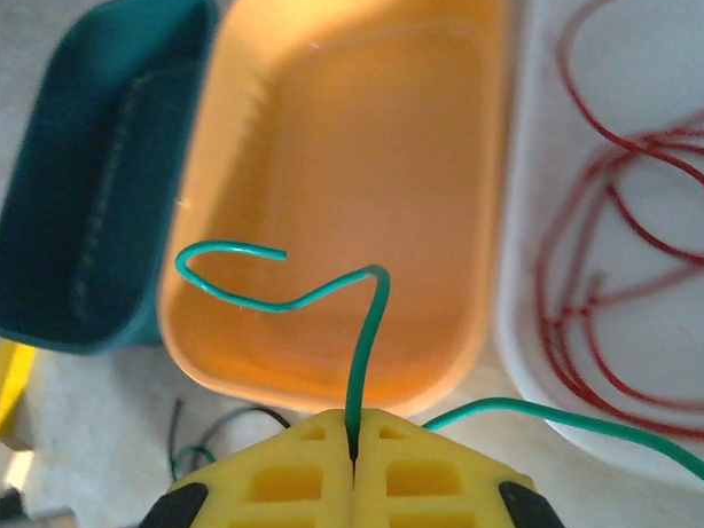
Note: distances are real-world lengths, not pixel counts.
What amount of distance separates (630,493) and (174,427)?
0.25 metres

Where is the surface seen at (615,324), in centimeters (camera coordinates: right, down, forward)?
(11.9, 2.7, 20.3)

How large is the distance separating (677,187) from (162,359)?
312 mm

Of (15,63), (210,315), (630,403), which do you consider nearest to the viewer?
(630,403)

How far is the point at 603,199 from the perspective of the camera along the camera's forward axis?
0.709ft

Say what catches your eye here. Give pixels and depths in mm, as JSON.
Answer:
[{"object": "white tray", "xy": [518, 157], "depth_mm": 174}, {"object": "orange tray", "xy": [358, 157], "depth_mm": 277}]

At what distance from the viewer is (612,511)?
0.622ft

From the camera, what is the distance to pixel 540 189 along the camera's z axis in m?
0.21

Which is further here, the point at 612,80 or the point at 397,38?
the point at 397,38

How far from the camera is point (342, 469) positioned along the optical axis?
0.07m

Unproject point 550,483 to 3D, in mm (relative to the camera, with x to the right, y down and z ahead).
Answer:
(89, 99, 201)

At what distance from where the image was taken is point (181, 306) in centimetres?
23.3

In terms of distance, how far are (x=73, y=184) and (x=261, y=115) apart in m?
0.17

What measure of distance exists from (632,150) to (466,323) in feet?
0.42

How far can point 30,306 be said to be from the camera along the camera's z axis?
1.019 ft

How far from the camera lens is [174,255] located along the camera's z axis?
9.22 inches

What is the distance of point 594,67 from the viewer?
23.0 cm

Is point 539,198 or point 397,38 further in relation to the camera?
point 397,38
